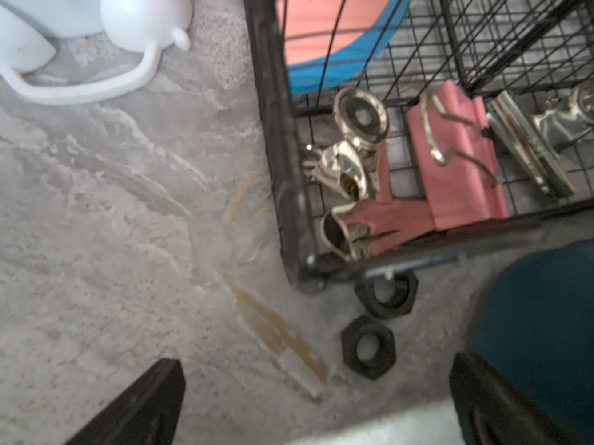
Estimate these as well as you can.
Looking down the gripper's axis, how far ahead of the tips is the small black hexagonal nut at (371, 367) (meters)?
0.009 meters
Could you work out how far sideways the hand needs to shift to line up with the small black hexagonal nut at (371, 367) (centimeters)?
right 2.0 centimeters
